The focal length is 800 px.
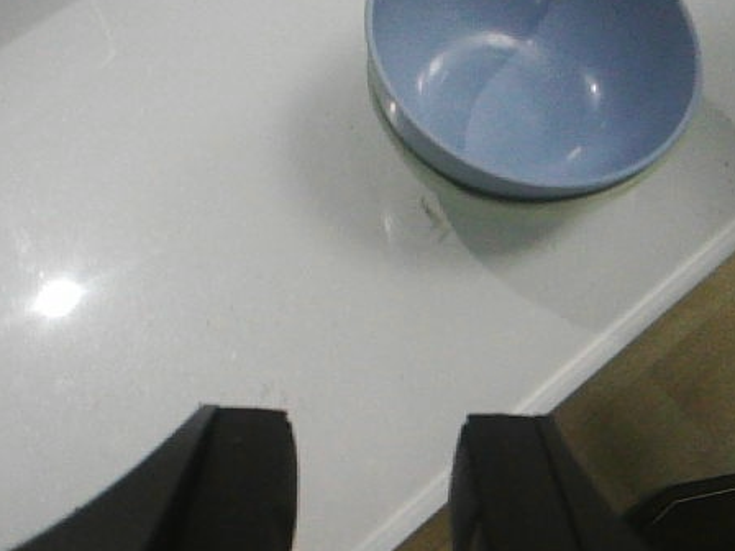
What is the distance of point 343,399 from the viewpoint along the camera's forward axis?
1.100ft

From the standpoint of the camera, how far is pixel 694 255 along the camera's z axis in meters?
0.350

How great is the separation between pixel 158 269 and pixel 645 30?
0.775 feet

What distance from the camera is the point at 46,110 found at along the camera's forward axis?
15.84 inches

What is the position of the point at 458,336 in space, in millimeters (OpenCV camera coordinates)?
(39, 26, 343)

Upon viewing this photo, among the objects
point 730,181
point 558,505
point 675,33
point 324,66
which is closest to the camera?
point 558,505

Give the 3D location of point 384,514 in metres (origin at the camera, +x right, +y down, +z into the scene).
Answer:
(0.007, 0.094, 0.316)

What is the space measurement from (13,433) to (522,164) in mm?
243

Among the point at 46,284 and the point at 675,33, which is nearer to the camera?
the point at 675,33

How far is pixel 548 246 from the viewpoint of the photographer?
35.6 centimetres

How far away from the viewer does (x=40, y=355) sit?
35.1 centimetres

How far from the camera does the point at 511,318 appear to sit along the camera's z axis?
13.54 inches

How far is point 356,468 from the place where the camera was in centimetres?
32.4

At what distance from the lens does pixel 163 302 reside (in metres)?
0.358

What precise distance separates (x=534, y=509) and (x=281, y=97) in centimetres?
33.1

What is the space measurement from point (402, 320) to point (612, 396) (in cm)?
92.8

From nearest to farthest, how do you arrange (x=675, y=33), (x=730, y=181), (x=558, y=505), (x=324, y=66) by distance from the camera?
(x=558, y=505) → (x=675, y=33) → (x=730, y=181) → (x=324, y=66)

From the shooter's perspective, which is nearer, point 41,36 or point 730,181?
point 730,181

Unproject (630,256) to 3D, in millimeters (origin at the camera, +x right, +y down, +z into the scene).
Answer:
(115, -8, 352)

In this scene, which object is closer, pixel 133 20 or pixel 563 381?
pixel 563 381

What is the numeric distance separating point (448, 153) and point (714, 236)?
0.144 metres

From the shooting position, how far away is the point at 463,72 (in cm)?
36.7

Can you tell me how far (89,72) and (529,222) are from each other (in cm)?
23.2
